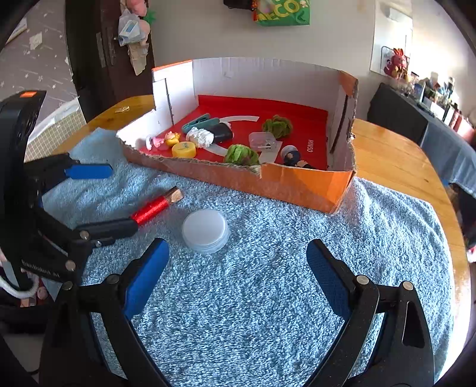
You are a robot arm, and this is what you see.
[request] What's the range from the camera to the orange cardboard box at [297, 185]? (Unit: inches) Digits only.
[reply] 5.1
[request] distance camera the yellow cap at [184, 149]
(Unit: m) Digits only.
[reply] 0.197
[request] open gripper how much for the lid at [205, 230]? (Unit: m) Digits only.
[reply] 0.035
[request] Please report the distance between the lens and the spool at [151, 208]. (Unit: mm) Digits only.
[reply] 154
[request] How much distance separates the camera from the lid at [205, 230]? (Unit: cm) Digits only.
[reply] 13.5
